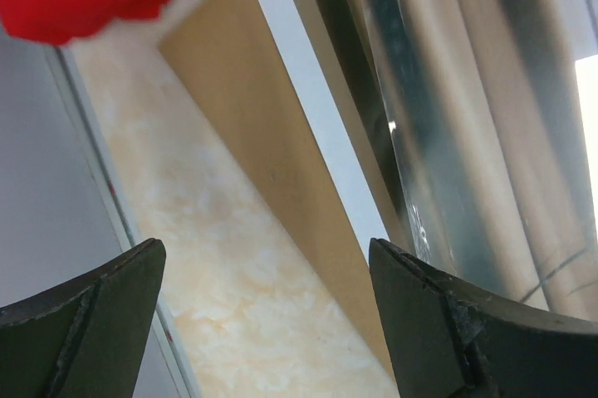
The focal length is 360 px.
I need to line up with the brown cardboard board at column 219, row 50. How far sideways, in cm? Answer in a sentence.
The TCP must translate sideways to align with the brown cardboard board at column 219, row 50, by 2.6 centimetres left.

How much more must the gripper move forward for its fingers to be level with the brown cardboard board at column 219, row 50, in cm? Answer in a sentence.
The brown cardboard board at column 219, row 50 lies ahead of the gripper tips, along the gripper axis, by 11.1 centimetres.

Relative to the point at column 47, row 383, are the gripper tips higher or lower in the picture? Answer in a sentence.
In the picture, the gripper tips appear higher than the point at column 47, row 383.

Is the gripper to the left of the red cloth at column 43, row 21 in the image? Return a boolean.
false

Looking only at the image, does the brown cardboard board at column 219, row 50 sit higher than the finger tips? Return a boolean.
True.

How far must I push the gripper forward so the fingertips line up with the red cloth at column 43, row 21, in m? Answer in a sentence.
Depth-wise, along the approach, the red cloth at column 43, row 21 lies in front of the fingers by 0.128 metres.

